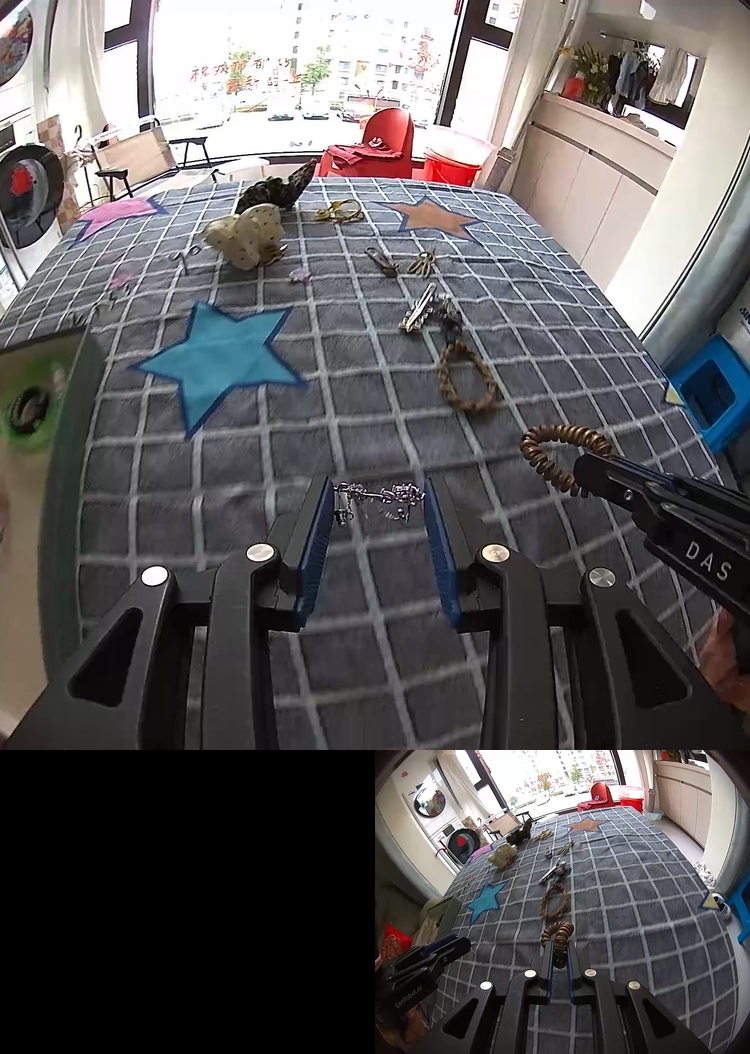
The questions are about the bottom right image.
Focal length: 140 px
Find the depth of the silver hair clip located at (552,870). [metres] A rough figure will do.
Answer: approximately 0.27 metres
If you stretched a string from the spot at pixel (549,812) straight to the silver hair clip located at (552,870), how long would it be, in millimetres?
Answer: approximately 2089 millimetres
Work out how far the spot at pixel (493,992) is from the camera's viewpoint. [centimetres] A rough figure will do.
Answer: approximately 6 centimetres
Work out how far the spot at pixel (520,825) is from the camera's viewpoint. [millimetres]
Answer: approximately 1586 millimetres
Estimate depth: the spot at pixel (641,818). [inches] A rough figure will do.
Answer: approximately 12 inches
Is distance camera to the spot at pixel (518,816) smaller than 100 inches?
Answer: yes
